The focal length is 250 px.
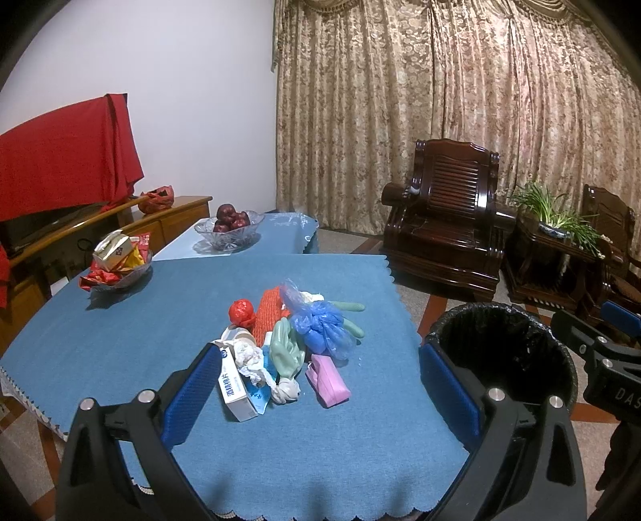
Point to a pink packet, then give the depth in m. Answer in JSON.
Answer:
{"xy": [329, 379], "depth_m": 0.328}

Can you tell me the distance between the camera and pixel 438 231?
1.442 meters

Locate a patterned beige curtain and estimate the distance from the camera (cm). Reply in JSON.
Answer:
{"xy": [461, 100], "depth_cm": 137.9}

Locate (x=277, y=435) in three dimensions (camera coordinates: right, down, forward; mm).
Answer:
(-59, 218, 274)

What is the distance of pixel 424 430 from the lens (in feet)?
0.880

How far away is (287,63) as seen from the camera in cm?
196.8

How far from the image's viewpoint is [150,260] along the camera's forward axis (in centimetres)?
63.7

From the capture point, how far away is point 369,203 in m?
2.301

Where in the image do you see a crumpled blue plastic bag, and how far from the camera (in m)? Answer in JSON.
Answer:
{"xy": [321, 325], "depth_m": 0.377}

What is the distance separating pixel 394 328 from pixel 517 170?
1.897 metres

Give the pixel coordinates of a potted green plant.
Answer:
(557,213)

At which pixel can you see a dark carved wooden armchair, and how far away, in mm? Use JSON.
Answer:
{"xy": [445, 225], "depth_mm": 1602}

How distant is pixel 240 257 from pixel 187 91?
1.736m

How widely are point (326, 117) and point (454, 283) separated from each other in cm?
193.1

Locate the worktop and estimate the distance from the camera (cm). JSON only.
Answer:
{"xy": [120, 341], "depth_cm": 40.2}

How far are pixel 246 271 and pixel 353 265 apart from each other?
304 mm

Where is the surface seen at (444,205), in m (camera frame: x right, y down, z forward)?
(0.953, -0.515, 1.677)

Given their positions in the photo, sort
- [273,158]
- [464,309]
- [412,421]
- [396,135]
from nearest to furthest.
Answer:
1. [412,421]
2. [464,309]
3. [396,135]
4. [273,158]

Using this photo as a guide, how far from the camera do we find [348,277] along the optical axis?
0.642 metres

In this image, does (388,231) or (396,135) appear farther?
(396,135)

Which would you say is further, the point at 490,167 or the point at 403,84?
the point at 403,84

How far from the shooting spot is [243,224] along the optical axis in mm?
851

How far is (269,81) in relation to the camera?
2.064m
